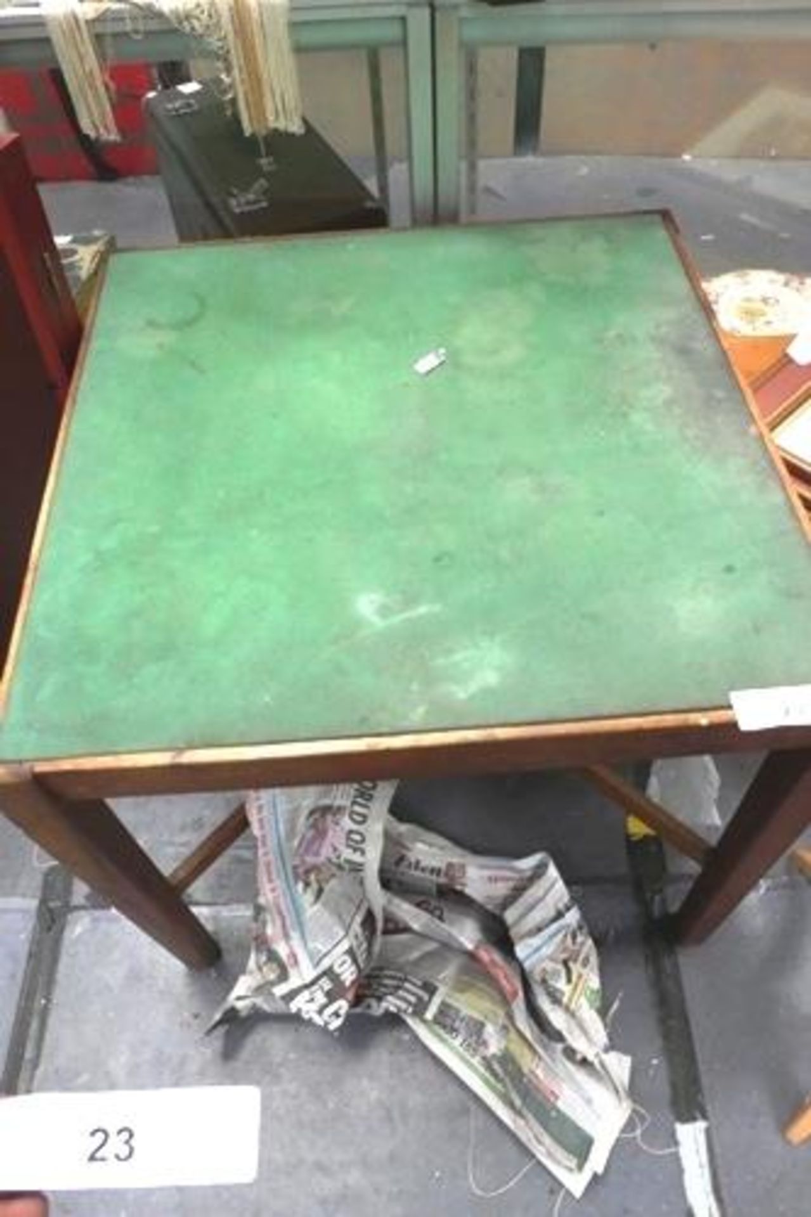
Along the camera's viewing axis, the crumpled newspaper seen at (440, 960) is 1.385 m out.
